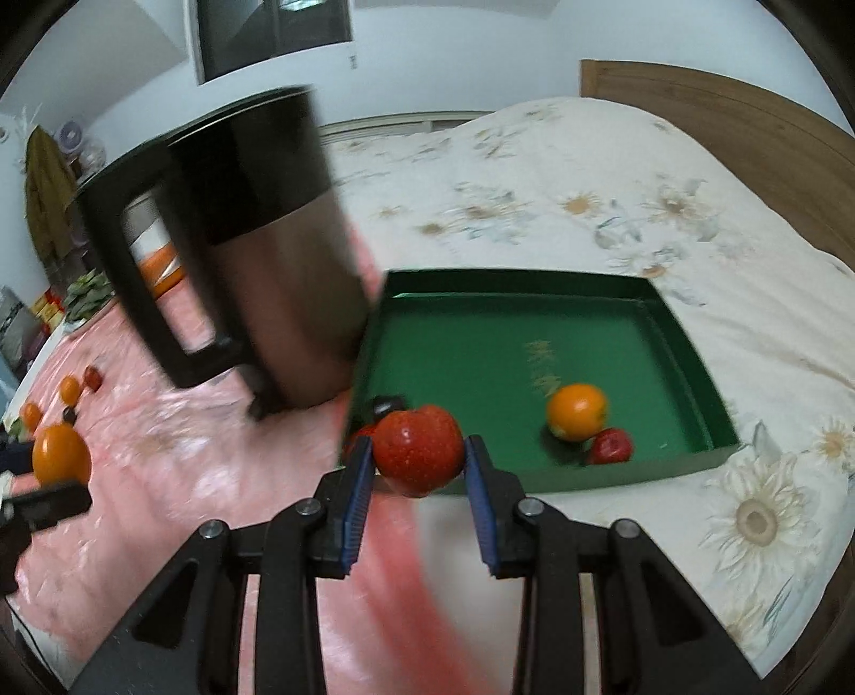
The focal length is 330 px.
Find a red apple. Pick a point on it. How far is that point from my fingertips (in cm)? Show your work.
Where the fingertips would meet: at (421, 449), depth: about 12.9 cm
Red apple: at (418, 450), depth: about 10.3 cm
Ahead = object depth - fingertip depth = 10.3 - 12.9 = -2.6 cm
Right of the fingertips: about -0.1 cm
Down from the fingertips: about -0.7 cm
Distance = sqrt(ahead^2 + right^2 + down^2) = sqrt((-2.6)^2 + (-0.1)^2 + (-0.7)^2) = 2.7 cm
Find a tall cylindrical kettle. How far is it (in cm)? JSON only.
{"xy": [251, 252], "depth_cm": 17.0}
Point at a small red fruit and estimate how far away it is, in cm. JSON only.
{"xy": [611, 445], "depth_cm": 17.9}
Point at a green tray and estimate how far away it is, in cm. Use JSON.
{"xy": [690, 348], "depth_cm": 22.9}
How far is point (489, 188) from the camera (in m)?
0.58
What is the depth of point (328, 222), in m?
0.20
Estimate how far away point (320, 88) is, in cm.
129.9
